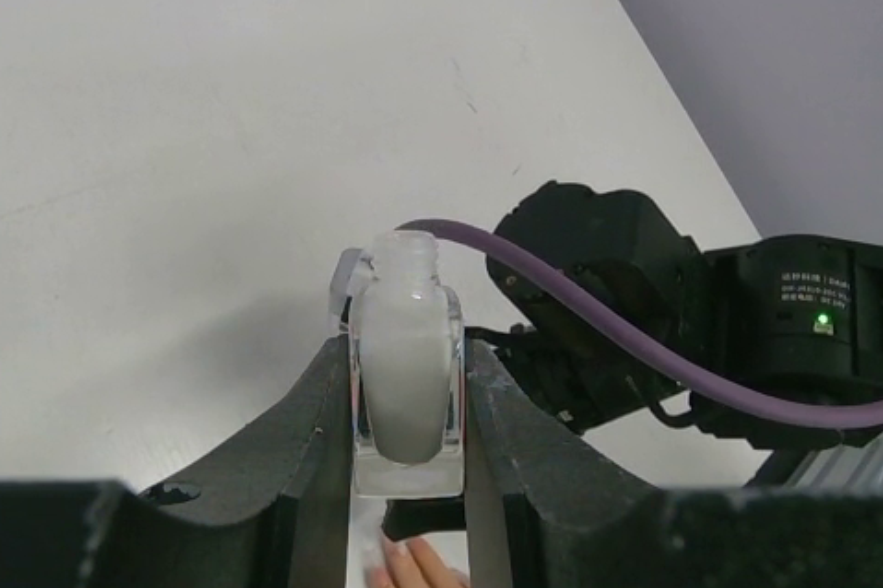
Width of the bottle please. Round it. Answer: 0.02 m
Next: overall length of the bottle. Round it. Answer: 0.05 m
